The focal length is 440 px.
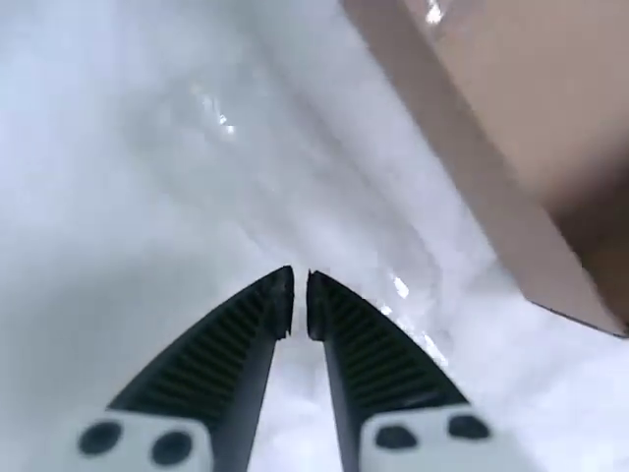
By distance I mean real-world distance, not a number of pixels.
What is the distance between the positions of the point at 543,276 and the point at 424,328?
0.157 feet

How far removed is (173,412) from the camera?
82 millimetres

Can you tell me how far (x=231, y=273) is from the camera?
169mm

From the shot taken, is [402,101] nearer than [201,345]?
No

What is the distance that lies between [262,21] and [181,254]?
0.095 meters

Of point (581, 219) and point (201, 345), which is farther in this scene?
point (581, 219)

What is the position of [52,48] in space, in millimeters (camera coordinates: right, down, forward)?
(-102, -71, 167)

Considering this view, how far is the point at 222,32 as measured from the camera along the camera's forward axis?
17.0 cm

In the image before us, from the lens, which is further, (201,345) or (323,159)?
(323,159)

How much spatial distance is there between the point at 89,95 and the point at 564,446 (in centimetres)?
22.9

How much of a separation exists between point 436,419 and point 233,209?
0.114 metres

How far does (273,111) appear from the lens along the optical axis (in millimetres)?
171

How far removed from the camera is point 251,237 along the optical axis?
170 mm

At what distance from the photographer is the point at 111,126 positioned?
0.550 feet

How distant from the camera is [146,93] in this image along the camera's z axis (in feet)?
0.552

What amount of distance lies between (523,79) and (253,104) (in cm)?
10.6

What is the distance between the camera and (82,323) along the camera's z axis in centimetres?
16.6

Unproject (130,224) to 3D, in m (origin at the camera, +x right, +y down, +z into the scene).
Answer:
(-0.073, -0.004, 0.168)

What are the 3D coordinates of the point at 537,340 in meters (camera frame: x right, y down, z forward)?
(0.084, 0.041, 0.176)

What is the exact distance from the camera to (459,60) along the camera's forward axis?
172 millimetres

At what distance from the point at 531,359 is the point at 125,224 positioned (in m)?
0.165
